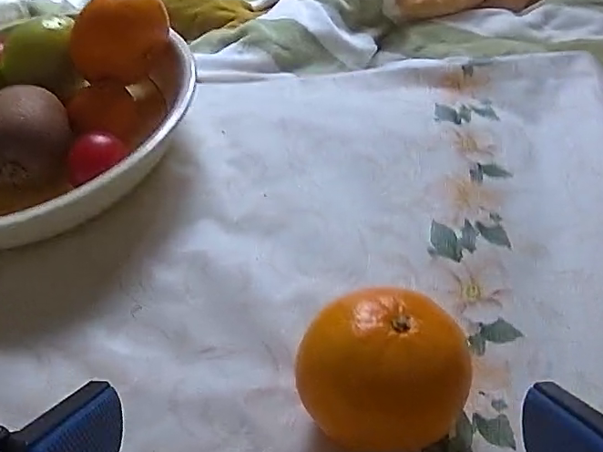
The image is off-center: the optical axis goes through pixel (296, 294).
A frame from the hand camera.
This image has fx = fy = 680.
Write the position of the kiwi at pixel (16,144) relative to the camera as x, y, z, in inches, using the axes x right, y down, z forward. -5.5, -1.6, 11.5
